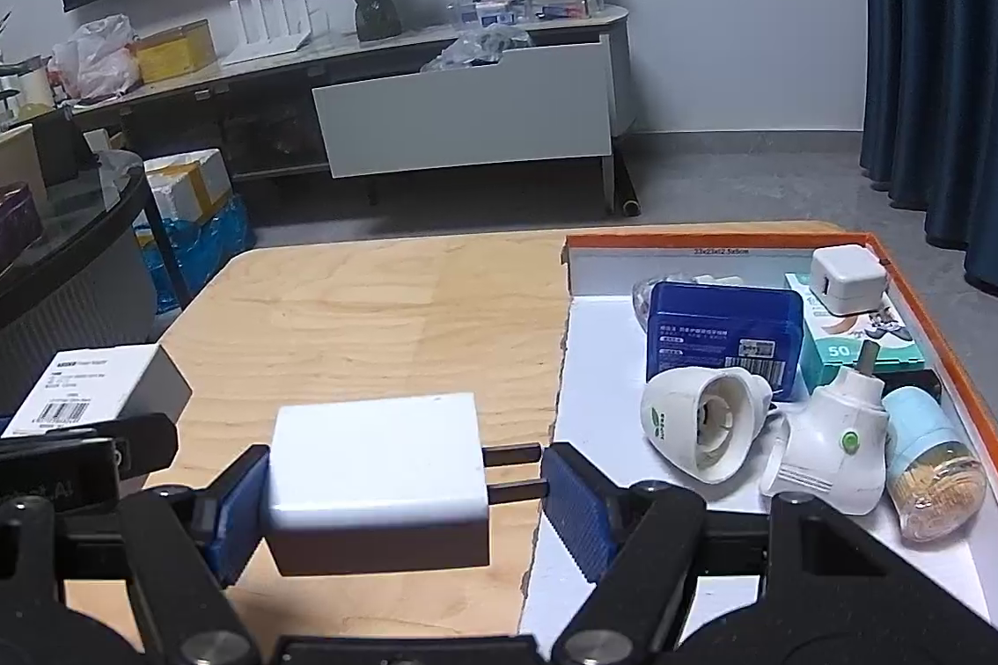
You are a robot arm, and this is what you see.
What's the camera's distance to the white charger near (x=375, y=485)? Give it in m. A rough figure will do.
About 0.13 meters.
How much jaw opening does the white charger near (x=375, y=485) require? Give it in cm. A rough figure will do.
About 4 centimeters.
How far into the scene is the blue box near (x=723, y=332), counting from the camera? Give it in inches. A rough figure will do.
About 13 inches.
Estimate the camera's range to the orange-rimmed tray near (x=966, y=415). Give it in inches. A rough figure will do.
About 9 inches.
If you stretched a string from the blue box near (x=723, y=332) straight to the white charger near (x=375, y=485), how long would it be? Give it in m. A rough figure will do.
About 0.27 meters.
